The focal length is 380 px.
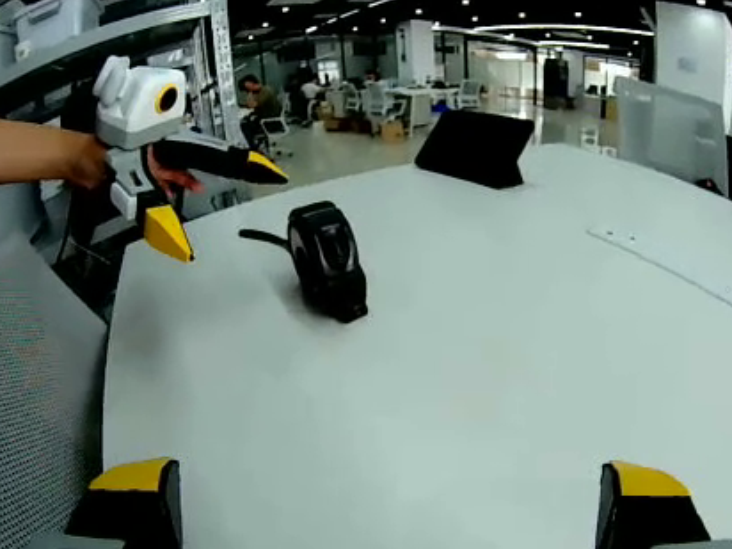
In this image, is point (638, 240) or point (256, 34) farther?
point (256, 34)

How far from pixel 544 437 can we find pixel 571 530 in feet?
0.204

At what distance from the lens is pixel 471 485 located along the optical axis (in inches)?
6.72

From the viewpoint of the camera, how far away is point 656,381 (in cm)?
20.5

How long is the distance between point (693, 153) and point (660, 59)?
290.5 cm

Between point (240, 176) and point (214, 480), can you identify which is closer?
point (214, 480)

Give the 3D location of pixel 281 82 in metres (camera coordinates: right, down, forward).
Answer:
(-1.369, -3.027, 5.297)

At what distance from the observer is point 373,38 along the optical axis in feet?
16.945

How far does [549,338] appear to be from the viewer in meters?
0.260

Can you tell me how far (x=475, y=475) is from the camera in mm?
176

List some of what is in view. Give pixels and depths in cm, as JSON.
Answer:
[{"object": "tape measure", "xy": [329, 260], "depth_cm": 30.7}]

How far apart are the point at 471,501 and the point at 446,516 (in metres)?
0.015

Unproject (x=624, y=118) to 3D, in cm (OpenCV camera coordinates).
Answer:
(76.8, -47.9, 86.3)

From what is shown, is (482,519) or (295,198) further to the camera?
(295,198)

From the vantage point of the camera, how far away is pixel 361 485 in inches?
7.02

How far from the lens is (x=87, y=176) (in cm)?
26.5

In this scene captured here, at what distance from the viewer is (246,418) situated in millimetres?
222

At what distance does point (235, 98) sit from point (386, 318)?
955 mm
